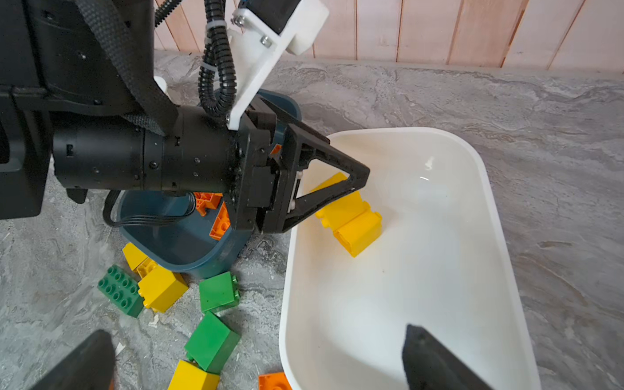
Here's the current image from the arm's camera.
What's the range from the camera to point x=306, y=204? 21.1 centimeters
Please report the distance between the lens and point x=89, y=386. 7.3 centimeters
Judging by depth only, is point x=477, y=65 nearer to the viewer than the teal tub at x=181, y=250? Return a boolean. false
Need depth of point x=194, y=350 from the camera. 27.6 centimeters
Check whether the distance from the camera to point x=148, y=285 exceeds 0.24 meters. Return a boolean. true
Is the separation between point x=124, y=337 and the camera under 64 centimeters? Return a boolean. true
